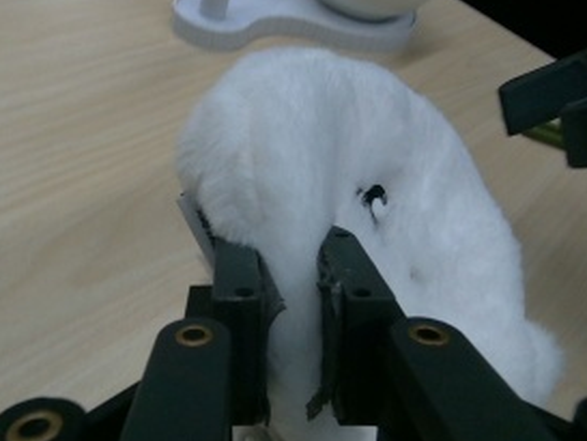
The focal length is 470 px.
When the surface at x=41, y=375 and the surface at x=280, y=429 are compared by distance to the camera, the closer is the surface at x=280, y=429.
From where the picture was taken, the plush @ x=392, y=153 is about 16.2 centimeters away.
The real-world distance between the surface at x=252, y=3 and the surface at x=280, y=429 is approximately 34.3 centimeters.
